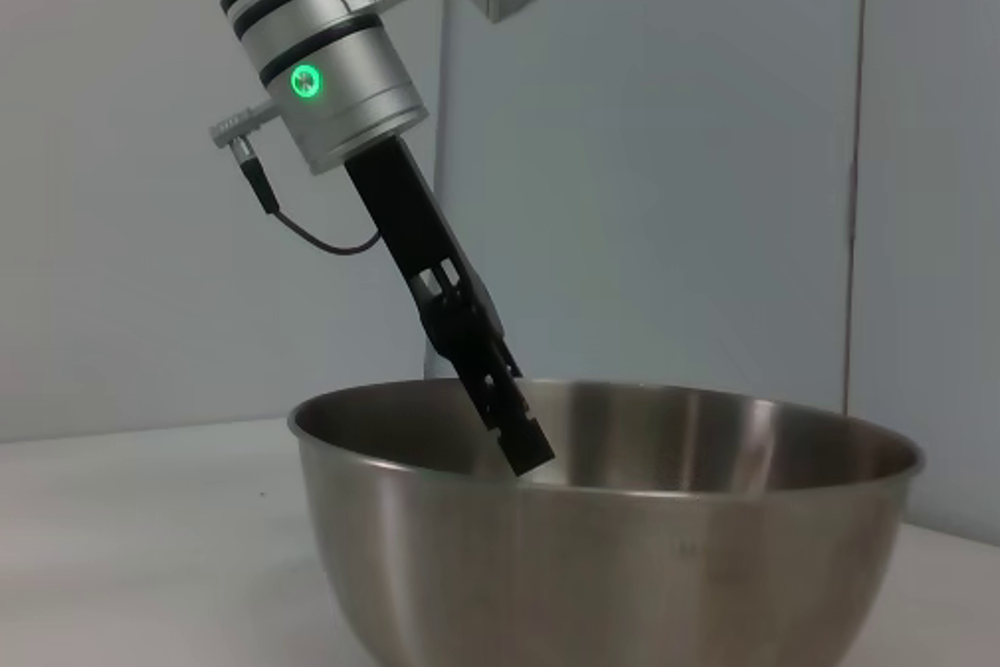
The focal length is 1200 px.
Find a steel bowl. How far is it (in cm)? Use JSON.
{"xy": [698, 551], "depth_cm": 32.6}
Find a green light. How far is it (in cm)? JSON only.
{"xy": [305, 80], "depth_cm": 44.6}
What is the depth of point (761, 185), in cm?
76.5
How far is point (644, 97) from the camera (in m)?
0.837
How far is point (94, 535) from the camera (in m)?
0.587
